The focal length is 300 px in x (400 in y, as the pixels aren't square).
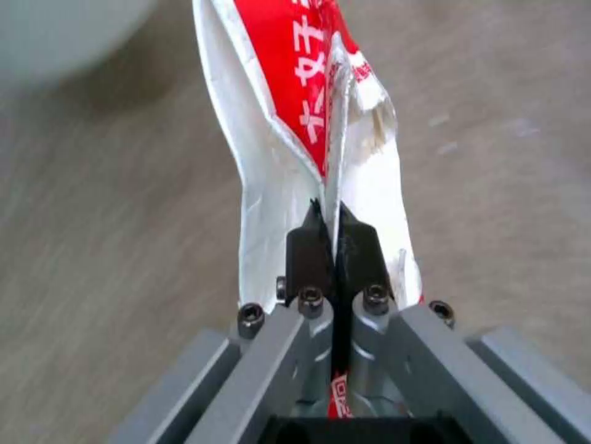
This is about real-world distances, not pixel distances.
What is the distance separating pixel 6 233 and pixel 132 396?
148 mm

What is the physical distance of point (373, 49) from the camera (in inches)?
15.04

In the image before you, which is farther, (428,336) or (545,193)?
(545,193)

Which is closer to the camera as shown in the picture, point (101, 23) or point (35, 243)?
point (35, 243)

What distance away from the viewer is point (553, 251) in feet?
1.071

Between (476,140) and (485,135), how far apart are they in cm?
1.6

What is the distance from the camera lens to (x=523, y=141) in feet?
1.222

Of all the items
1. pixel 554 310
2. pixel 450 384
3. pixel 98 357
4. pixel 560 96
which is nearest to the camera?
pixel 450 384

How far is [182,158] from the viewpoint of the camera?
0.290 m

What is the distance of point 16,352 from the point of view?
8.63 inches

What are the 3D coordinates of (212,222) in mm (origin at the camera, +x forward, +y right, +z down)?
(274, -78, -1)

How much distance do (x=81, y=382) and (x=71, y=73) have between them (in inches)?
9.01

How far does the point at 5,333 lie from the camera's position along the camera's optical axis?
222 millimetres

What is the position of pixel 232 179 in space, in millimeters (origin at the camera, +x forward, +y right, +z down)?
(291, -63, -32)

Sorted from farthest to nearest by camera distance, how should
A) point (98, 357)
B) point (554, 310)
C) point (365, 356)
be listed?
point (554, 310)
point (98, 357)
point (365, 356)

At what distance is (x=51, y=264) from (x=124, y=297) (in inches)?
2.47

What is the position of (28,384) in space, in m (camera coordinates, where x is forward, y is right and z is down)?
(0.214, -0.194, 0.087)

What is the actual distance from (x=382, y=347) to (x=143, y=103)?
0.305 meters

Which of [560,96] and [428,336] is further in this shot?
[560,96]

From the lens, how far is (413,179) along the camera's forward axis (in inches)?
12.86

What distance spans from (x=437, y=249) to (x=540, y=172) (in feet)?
0.579

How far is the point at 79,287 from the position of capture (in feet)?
0.786

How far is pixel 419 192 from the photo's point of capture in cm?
32.3
